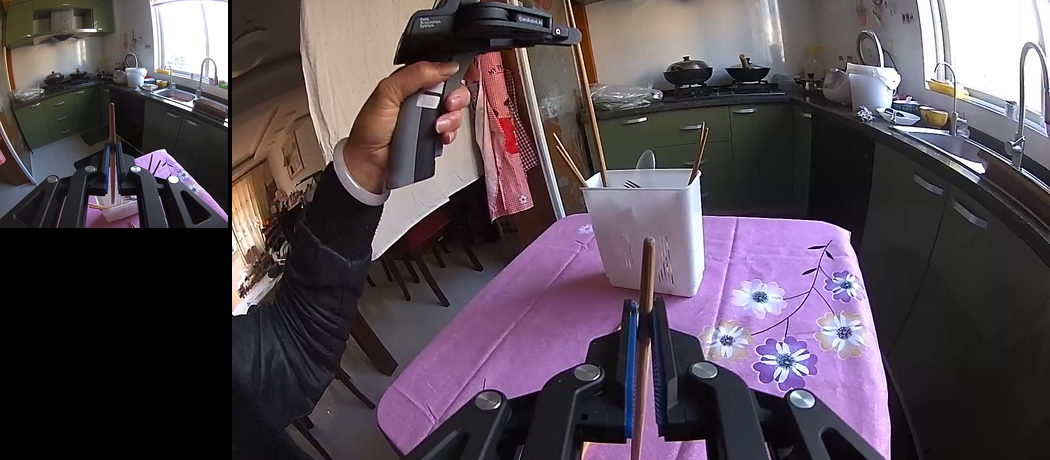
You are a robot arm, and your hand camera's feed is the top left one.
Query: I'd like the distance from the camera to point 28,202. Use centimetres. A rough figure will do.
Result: Around 4 centimetres.
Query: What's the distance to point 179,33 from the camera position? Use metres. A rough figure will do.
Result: Around 1.12 metres.
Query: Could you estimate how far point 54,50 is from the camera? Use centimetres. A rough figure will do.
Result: Around 164 centimetres.
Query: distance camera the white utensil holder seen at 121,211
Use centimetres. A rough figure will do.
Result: Around 22 centimetres.
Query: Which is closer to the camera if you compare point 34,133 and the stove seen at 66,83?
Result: Point 34,133.
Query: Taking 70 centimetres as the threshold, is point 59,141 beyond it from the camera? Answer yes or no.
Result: Yes.
